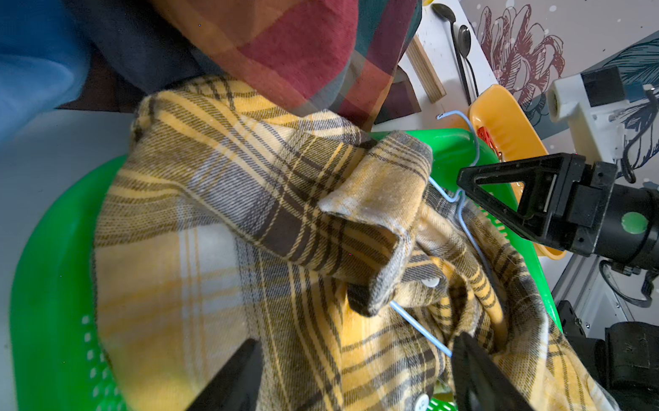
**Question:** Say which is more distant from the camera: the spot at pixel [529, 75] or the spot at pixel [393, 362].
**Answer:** The spot at pixel [529, 75]

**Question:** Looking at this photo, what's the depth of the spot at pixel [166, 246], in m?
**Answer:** 0.151 metres

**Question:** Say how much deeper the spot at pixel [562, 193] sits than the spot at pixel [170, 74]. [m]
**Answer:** 0.058 metres

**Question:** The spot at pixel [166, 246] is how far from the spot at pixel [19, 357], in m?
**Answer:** 0.057 metres

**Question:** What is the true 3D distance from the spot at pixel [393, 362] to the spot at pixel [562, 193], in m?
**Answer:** 0.164 metres

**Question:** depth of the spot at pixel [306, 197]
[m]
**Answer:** 0.169 metres

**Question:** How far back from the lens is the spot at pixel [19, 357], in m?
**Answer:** 0.119 metres

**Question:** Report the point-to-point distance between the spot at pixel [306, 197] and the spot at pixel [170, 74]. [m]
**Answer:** 0.087 metres

